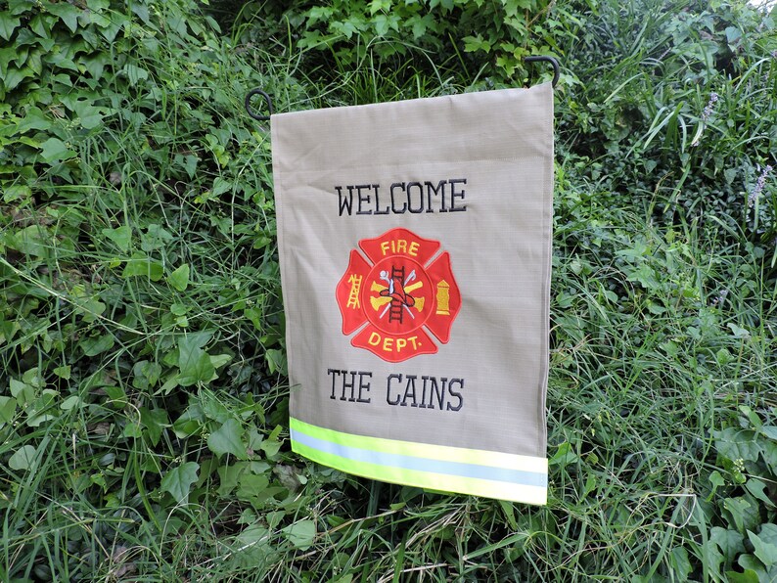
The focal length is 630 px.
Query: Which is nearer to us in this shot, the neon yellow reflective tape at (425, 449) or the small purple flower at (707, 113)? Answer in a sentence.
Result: In this photo, of the neon yellow reflective tape at (425, 449) and the small purple flower at (707, 113), the one closer to the camera is the neon yellow reflective tape.
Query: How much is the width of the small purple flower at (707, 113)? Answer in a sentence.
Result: The real width of the small purple flower at (707, 113) is roughly 0.016 meters.
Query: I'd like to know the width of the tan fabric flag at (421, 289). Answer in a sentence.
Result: The physical width of the tan fabric flag at (421, 289) comes out to 0.284 meters.
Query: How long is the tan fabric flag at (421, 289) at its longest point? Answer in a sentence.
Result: The longest measurement of the tan fabric flag at (421, 289) is around 0.417 meters.
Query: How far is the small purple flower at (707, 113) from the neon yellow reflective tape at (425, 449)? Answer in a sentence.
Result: Taking depth into account, the small purple flower at (707, 113) and the neon yellow reflective tape at (425, 449) are 0.828 meters apart.
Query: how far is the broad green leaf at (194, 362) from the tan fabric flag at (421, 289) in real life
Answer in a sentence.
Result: Between the tan fabric flag at (421, 289) and the broad green leaf at (194, 362), the distance is 0.288 meters.
